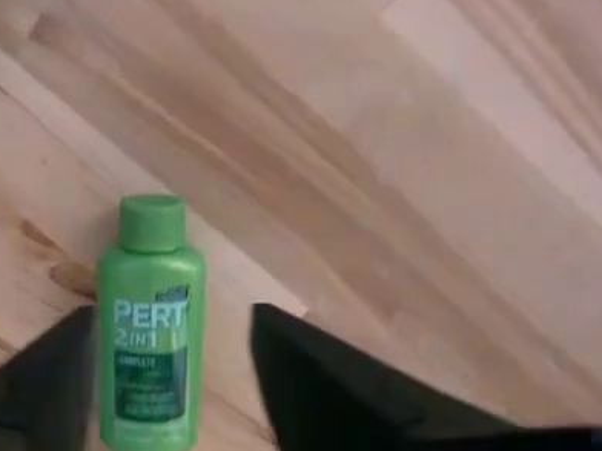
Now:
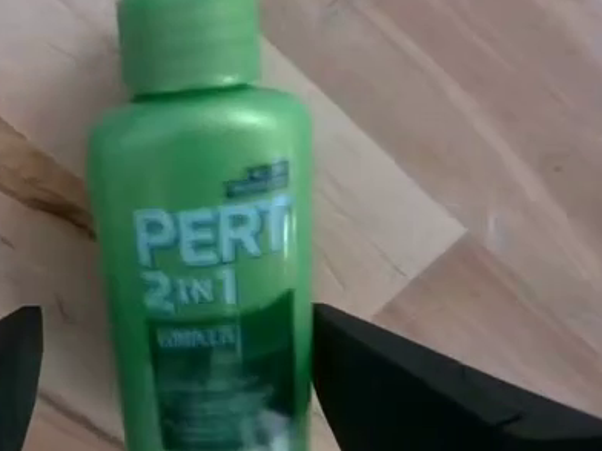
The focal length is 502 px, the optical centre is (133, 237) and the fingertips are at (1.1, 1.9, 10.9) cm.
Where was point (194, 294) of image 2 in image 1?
[136, 340]
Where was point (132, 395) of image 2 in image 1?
[105, 389]
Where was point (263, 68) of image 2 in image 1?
[187, 238]
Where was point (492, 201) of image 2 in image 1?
[321, 294]
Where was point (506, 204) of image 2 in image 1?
[328, 296]
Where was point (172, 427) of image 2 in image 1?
[121, 405]
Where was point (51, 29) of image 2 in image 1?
[87, 206]
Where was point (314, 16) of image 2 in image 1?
[221, 200]
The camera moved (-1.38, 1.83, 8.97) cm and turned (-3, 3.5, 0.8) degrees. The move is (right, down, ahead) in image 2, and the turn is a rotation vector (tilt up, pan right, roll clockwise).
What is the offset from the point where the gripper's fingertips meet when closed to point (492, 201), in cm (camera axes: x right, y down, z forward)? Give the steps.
In image 1: (321, 294)
Lens distortion: small
Corrected for the turn = (321, 294) rotated by (3, -3.5, -0.8) degrees = (287, 264)
Parallax in x = 287 - 492 = -205 px
Pixels from centre = 287 - 133 = 154 px
Depth = (focal length * move right - pixels from centre * move ahead) / parallax = (502 * (-1.38) - 154 * 8.97) / (-205) = (-692.76 - 1381.38) / (-205) = -2074.14 / (-205) = 10.1 cm
Right of the camera = (x - centre x) * depth / focal length = (492 - 133) * 10.1 / 502 = 7.2 cm
Down from the camera = (y - centre y) * depth / focal length = (201 - 237) * 10.1 / 502 = -0.7 cm
From the fingertips = (right, down, depth) - fingertips = (7.2, -0.7, 10.1) - (1.1, 1.9, 10.9) = (6.1, -2.6, -0.8) cm
Would closing now pinch that exact spot? no
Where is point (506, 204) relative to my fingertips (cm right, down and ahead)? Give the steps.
In image 1: (328, 296)
Lens distortion: small
Corrected for the turn = (328, 296) rotated by (3, -3.5, -0.8) degrees = (293, 266)
Parallax in x = 293 - 506 = -213 px
Pixels from centre = 293 - 133 = 160 px
Depth = (focal length * move right - pixels from centre * move ahead) / parallax = (502 * (-1.38) - 160 * 8.97) / (-213) = (-692.76 - 1435.2) / (-213) = -2127.96 / (-213) = 10.0 cm
Right of the camera = (x - centre x) * depth / focal length = (506 - 133) * 10.0 / 502 = 7.4 cm
Down from the camera = (y - centre y) * depth / focal length = (204 - 237) * 10.0 / 502 = -0.7 cm
From the fingertips = (right, down, depth) - fingertips = (7.4, -0.7, 10.0) - (1.1, 1.9, 10.9) = (6.3, -2.6, -0.9) cm
Would closing now pinch that exact spot? no
